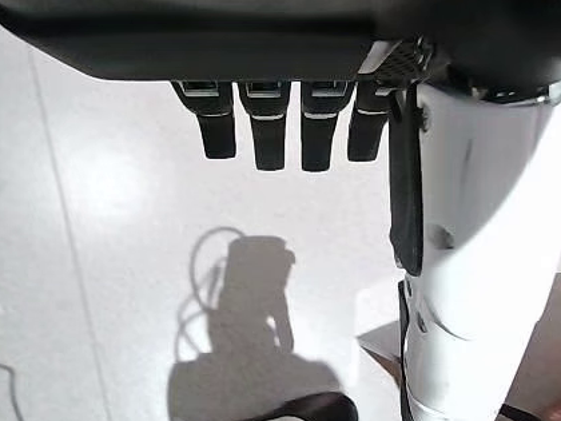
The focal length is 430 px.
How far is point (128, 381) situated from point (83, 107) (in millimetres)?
361

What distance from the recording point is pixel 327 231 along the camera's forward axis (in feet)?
1.89

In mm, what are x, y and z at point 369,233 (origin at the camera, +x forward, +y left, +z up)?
(578, -119, -31)

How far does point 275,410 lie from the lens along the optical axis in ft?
1.70

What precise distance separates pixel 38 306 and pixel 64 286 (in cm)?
3.6

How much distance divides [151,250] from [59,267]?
0.359 ft

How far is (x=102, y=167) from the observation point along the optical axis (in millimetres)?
577

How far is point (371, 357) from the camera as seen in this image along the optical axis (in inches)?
21.21

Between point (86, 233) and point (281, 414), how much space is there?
326 millimetres

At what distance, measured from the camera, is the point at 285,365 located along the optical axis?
1.741ft

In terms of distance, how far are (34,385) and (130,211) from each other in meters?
0.22

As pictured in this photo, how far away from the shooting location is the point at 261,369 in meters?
0.53

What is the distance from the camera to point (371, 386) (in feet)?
1.74

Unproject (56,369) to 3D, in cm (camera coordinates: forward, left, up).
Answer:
(51.3, 25.7, -18.3)

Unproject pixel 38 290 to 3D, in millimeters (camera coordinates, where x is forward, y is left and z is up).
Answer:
(533, 290, -96)

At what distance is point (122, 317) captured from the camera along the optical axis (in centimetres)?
53.2

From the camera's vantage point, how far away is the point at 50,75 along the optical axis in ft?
1.99

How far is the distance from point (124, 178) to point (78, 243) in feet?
0.33
